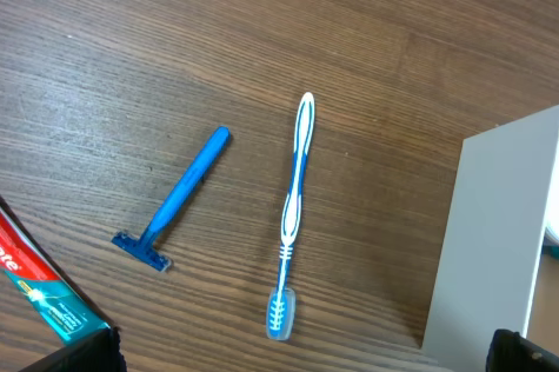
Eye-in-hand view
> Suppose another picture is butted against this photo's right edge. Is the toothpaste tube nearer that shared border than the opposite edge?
no
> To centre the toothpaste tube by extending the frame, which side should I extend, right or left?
left
